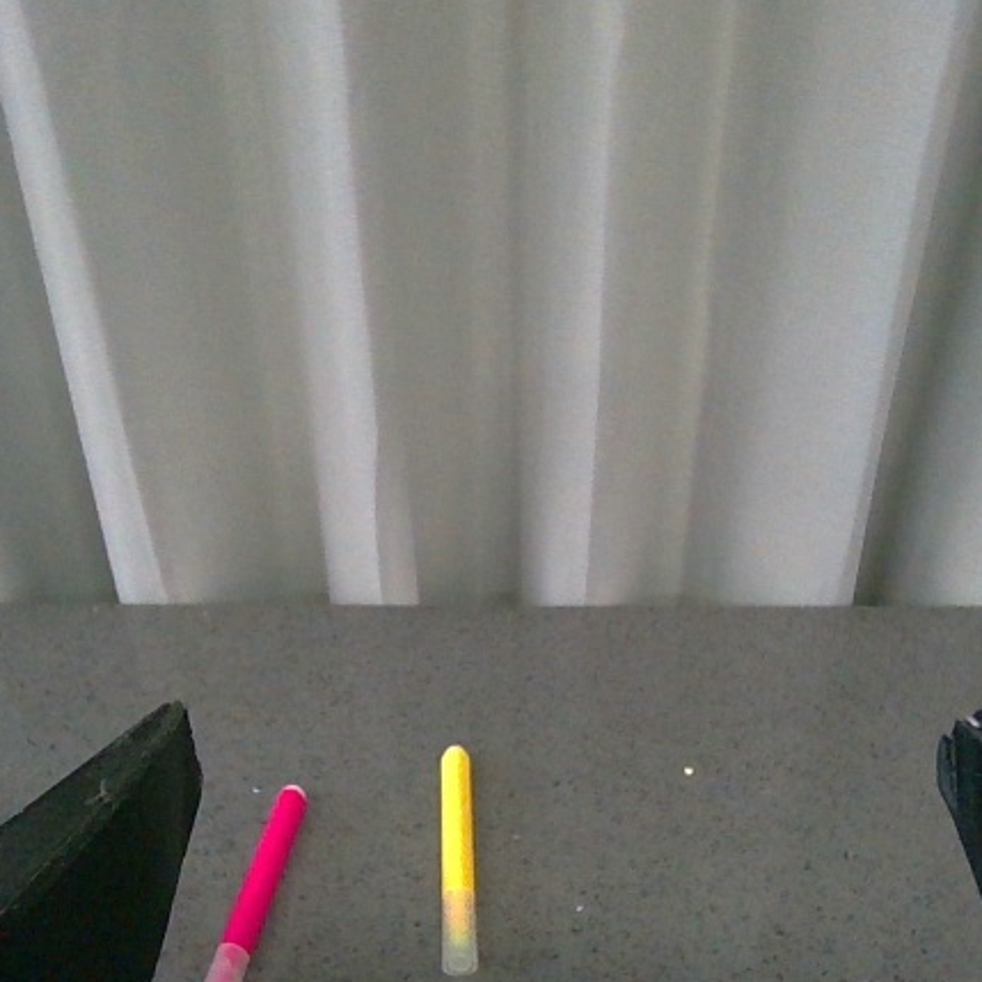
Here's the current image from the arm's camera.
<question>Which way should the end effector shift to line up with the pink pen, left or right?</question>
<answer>left</answer>
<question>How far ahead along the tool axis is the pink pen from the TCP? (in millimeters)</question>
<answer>190 millimeters</answer>
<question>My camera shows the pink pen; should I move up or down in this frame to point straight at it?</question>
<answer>down</answer>
